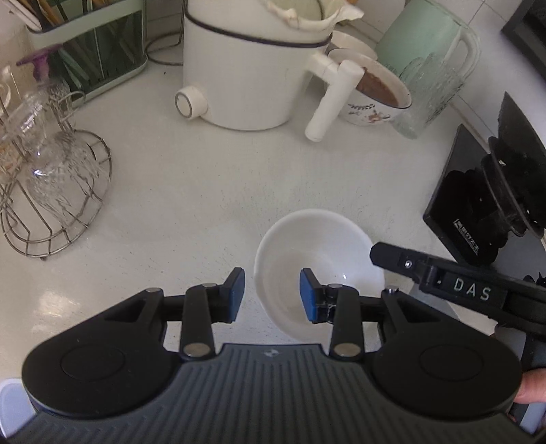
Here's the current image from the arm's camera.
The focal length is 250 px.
### Measure the surface at [160, 67] to the surface at [260, 128], straight line. I need it in millimeters. No need to be exact. Answer in JSON.
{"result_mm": 213}

### Tell me how far into the scene the surface at [160, 67] sits, measured from the camera. I need it in millimeters. No need to be exact. Answer in JSON.
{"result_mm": 336}

### please estimate depth for the surface at [260, 128]
I need it in millimeters. No need to be exact. Answer in JSON.
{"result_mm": 309}

### How much further from the camera does the surface at [367, 66] appear to be than the surface at [302, 229] (millimeters)? No need to be exact. Answer in JSON.
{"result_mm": 148}

### Depth reading at the surface at [355, 25] (millimeters)? No need to be exact. Answer in JSON.
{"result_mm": 646}

### Depth estimate for the surface at [377, 139], please. I need it in millimeters. No need to be exact. Answer in JSON.
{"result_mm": 377}

